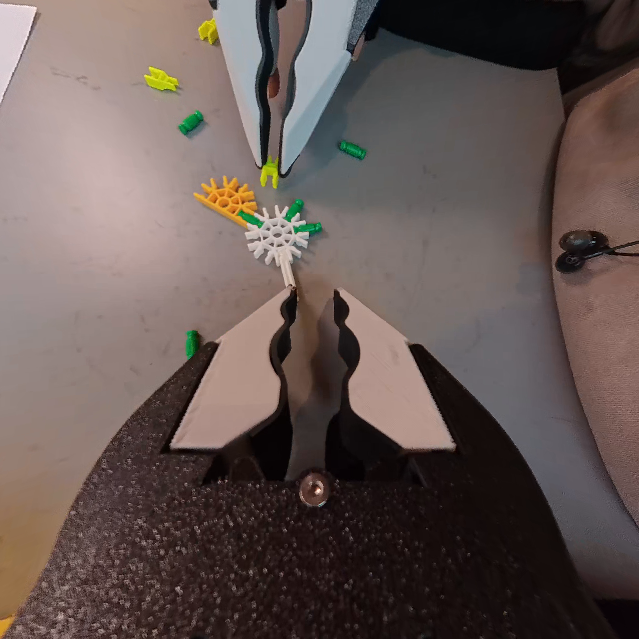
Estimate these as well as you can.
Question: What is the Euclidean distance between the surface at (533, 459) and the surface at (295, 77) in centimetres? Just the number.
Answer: 23.8

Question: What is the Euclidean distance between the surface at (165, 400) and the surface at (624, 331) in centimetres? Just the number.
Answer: 20.6

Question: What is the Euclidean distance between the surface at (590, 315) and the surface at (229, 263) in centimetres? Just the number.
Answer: 20.5

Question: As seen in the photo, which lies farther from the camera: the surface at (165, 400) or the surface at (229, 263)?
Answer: surface at (229, 263)

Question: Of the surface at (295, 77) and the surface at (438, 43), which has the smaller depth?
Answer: surface at (295, 77)

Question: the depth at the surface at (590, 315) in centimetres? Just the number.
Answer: 14.5

